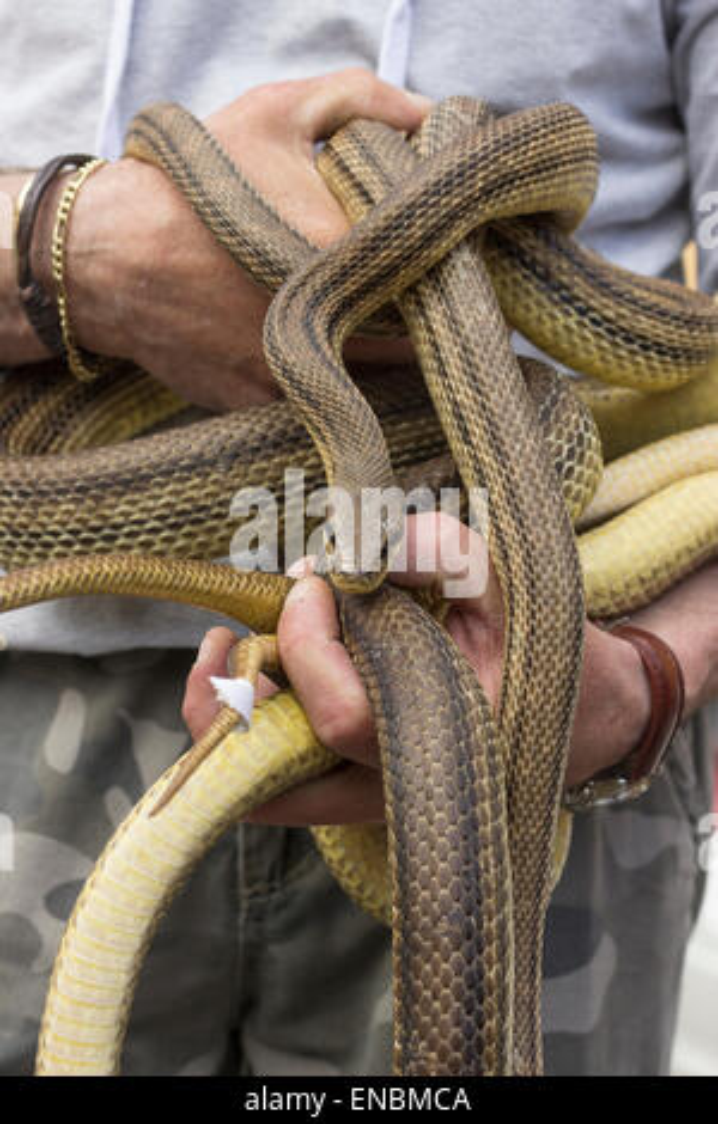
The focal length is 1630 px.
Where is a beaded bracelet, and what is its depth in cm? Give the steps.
Position in the image: (58, 273)
Endpoints: (70, 180), (80, 381)
Span in the image = √((80 - 70)² + (381 - 180)²) = 201 px
Actual span ≈ 6.8 cm
Distance from the camera = focal length × actual span / span in the image = 1630 × 6.8 / 201 = 55.1 cm
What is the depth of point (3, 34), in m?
0.581
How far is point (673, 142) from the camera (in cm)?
60.0
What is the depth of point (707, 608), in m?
0.550
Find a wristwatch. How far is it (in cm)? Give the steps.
Position in the image: (652, 737)
Endpoints: (606, 804), (668, 646)
Span in the image = √((668 - 606)² + (804 - 646)²) = 170 px
Actual span ≈ 5.4 cm
Distance from the camera = focal length × actual span / span in the image = 1630 × 5.4 / 170 = 51.8 cm
